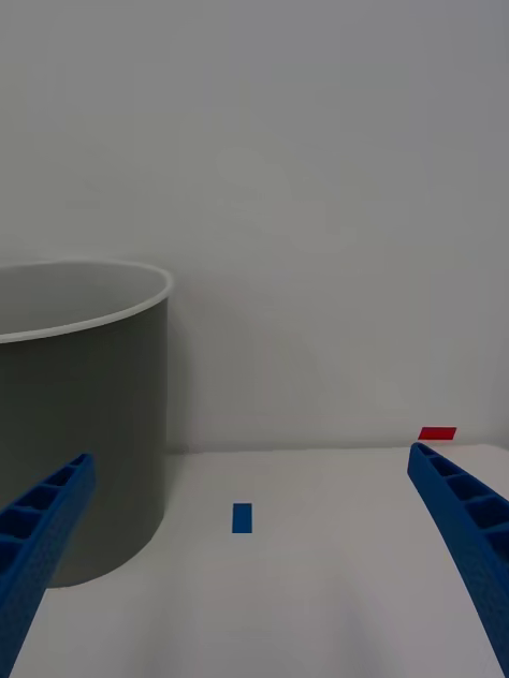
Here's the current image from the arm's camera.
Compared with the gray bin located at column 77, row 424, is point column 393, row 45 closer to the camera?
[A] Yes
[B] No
B
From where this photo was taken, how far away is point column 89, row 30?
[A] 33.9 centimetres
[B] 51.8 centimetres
A
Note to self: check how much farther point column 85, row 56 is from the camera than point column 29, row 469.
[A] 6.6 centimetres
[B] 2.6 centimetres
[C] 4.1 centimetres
A
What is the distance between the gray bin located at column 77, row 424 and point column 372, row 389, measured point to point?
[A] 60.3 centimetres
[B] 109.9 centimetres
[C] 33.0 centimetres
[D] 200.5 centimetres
C
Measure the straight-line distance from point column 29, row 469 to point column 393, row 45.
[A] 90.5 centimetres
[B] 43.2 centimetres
B
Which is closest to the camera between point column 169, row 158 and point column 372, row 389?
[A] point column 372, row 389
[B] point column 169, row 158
B
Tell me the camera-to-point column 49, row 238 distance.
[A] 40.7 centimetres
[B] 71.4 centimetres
A
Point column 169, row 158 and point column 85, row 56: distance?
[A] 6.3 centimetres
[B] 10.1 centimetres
B
